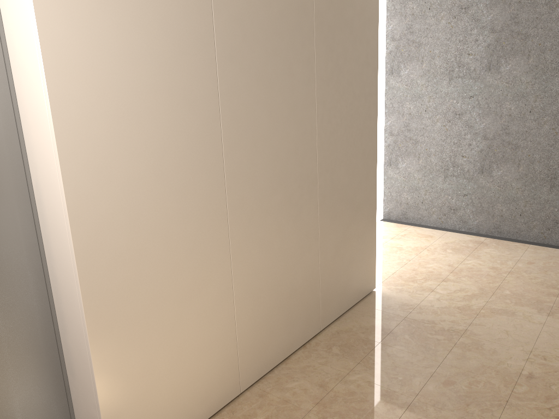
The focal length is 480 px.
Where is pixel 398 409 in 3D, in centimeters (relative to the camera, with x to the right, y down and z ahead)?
(61, 103, 248)

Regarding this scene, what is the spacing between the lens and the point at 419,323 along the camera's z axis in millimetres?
3310

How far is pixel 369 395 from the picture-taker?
8.52 ft

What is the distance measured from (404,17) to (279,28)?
3.00 m

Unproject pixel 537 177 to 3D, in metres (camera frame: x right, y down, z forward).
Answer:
(2.45, -0.31, 4.59)

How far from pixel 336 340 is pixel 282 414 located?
779mm

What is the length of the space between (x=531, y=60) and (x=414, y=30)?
1179 millimetres

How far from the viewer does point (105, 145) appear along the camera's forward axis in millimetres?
1796

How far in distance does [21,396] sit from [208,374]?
85 centimetres

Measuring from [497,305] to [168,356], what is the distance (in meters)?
2.47

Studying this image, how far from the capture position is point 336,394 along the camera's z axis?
2.62m

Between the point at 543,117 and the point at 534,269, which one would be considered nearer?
the point at 534,269

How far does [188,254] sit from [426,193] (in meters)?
3.73

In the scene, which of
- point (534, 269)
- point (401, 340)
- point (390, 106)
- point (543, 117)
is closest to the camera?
point (401, 340)

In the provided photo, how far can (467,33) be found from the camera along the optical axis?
466 cm

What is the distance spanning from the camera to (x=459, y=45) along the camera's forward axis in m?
4.73

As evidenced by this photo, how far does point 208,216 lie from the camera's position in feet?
7.44

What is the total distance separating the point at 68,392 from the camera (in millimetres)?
2059

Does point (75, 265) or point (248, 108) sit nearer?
point (75, 265)

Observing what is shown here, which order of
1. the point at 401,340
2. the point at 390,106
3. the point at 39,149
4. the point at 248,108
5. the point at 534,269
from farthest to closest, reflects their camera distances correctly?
the point at 390,106, the point at 534,269, the point at 401,340, the point at 248,108, the point at 39,149

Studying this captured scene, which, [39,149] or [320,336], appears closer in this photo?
[39,149]

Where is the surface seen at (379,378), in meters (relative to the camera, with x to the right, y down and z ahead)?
(0.56, 0.96, 2.74)

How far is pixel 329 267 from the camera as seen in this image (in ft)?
10.6
